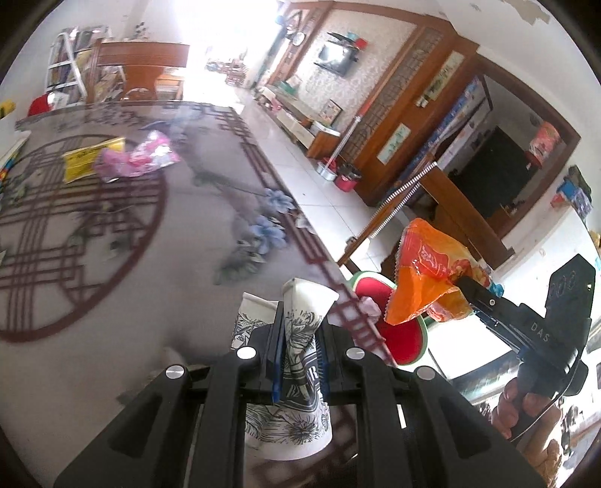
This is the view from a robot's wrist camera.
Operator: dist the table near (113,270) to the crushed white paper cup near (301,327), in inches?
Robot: 8.9 inches
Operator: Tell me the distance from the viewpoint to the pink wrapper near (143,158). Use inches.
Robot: 10.9 inches
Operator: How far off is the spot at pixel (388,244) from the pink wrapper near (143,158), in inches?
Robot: 82.7 inches
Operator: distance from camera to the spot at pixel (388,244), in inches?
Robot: 81.8 inches
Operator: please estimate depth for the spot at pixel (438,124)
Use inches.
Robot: 67.8 inches
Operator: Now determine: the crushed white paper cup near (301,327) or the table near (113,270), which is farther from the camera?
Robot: The table
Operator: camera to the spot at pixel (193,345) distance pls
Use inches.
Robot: 7.6 inches
